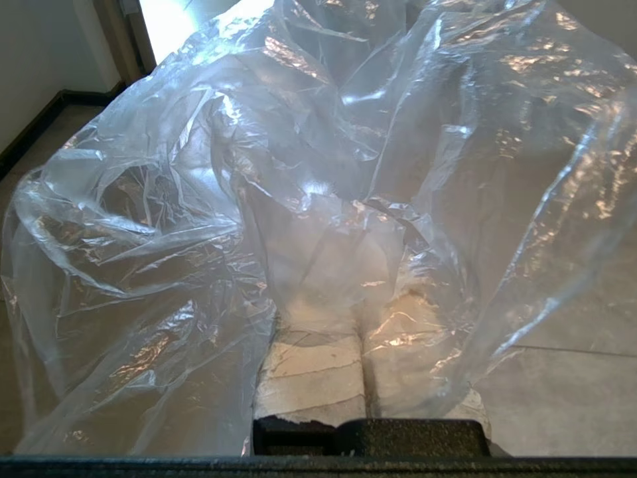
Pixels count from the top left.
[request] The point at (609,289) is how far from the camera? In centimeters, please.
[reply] The distance from the camera to the point at (609,289) is 89.2 centimeters.
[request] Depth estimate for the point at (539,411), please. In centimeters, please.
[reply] The camera sees the point at (539,411) at a depth of 72.3 centimeters.
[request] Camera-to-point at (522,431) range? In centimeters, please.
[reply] Seen from the camera, the point at (522,431) lies at a depth of 70.1 centimeters.
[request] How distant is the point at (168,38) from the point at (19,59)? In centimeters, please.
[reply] The vector from the point at (19,59) to the point at (168,38) has a length of 45.1 centimeters.
